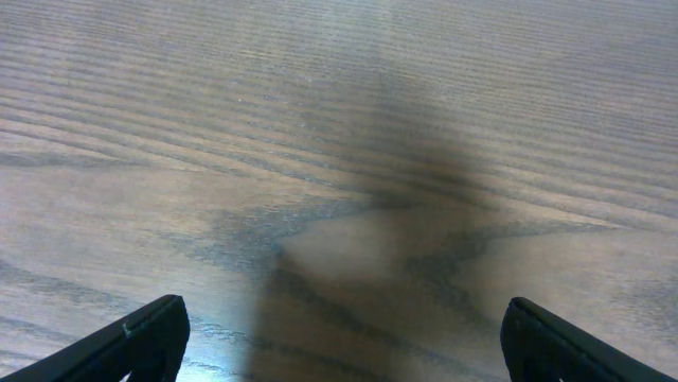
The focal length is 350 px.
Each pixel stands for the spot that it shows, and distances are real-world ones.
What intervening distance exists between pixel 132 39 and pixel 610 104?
291 millimetres

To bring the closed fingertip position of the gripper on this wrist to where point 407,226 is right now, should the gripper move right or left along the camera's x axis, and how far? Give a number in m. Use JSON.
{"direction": "right", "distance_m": 0.035}

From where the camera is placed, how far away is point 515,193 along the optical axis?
0.183 meters

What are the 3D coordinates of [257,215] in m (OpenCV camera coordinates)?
(-0.042, 0.012, 0.173)

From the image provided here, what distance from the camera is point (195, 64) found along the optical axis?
0.202 m

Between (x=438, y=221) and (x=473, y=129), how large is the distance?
0.195ft

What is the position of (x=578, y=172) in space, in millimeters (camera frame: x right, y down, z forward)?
(132, -11, 189)

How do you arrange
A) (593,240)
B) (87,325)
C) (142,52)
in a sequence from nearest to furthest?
(87,325)
(593,240)
(142,52)

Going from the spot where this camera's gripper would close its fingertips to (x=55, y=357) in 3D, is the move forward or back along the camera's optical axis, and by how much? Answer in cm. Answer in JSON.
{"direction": "back", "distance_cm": 3.5}

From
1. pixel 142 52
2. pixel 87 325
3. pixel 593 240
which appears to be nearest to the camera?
pixel 87 325

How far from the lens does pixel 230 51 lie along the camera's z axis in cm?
20.6

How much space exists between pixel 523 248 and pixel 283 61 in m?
0.169

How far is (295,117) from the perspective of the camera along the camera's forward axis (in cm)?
19.3

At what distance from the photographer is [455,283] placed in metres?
0.166

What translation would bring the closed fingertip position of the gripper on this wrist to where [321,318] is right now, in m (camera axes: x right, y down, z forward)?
(-0.008, 0.025, 0.063)

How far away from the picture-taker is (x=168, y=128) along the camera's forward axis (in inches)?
7.38

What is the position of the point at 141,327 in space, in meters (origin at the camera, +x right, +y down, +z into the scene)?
(-0.044, 0.030, 0.075)

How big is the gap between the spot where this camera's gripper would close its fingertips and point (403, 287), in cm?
7.6

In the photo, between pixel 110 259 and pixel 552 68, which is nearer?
pixel 110 259

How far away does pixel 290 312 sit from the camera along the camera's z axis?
15.8 cm

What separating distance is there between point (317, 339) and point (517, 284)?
100 millimetres

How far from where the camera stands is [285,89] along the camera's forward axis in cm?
19.9

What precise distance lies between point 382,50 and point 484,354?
17.5cm

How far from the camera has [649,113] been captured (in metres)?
0.204

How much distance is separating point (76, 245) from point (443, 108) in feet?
0.669

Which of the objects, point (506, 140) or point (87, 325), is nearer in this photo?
point (87, 325)

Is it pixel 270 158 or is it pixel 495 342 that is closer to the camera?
pixel 495 342
